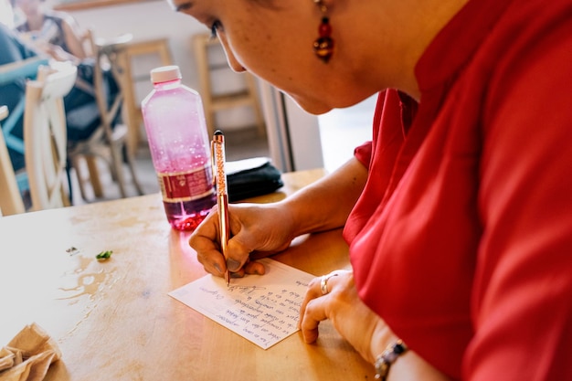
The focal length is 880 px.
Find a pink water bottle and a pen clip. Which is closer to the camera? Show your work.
Pink water bottle: pixel (179, 148), depth ≈ 93.4 cm
Pen clip: pixel (213, 162), depth ≈ 84.8 cm
Compare the depths: 84.8 < 93.4
Closer to the camera: pen clip
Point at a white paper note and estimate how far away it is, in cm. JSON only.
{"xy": [251, 302], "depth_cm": 74.7}
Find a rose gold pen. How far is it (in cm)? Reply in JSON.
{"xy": [222, 194], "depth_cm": 80.8}
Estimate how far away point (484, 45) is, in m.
0.57
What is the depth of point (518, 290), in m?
0.52
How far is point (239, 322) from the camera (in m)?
0.72
